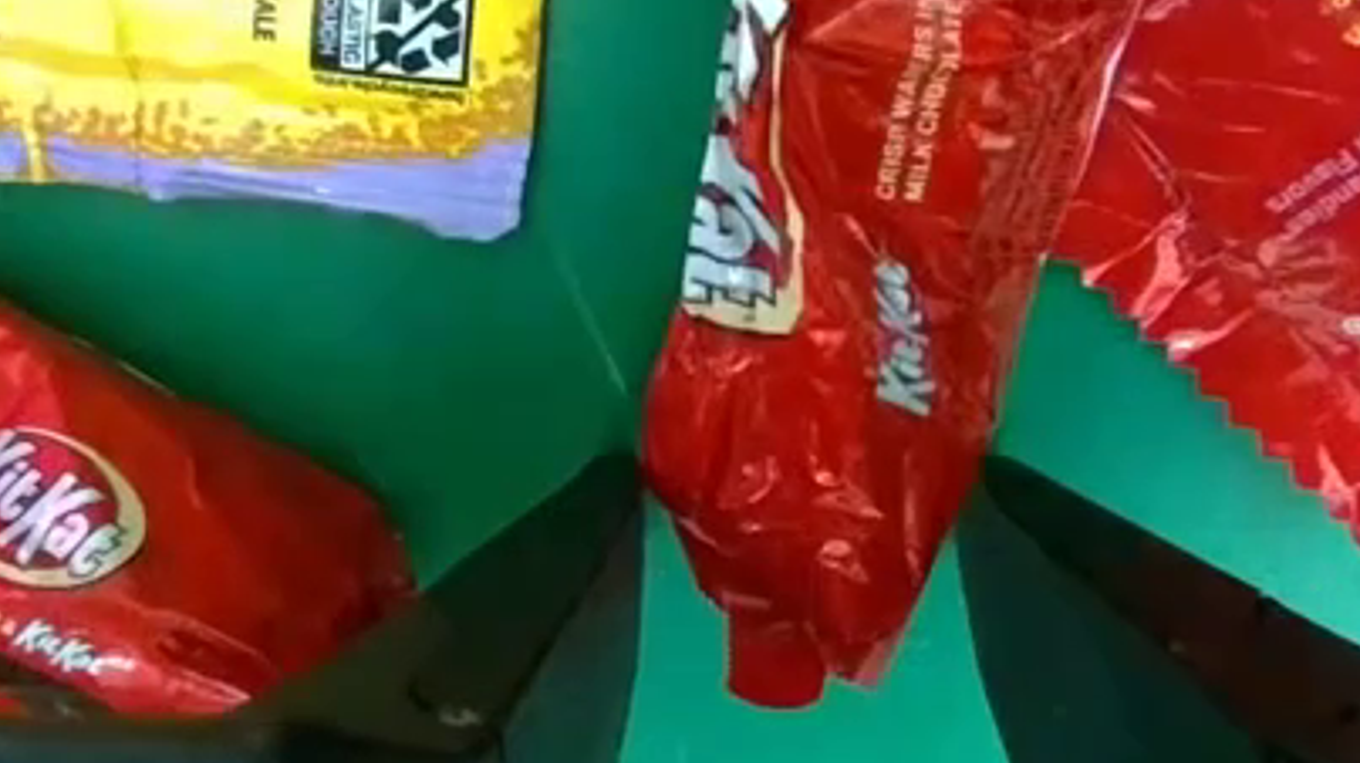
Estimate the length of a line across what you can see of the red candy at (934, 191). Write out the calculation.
Actual size ~ 2.8 cm
Edge pixels: (713, 116), (1054, 233)
Apparent size = sqrt((1054 - 713)**2 + (233 - 116)**2) = 361 px
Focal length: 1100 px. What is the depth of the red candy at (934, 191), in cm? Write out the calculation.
Distance from the camera = focal length * actual size / apparent size = 1100 * 2.8 / 361 = 8.5 cm
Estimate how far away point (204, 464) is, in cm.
9.5
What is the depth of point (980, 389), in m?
0.088
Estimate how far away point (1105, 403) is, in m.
0.104
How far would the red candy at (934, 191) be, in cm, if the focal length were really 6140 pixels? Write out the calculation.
Distance from the camera = focal length * actual size / apparent size = 6140 * 2.8 / 361 = 47.6 cm
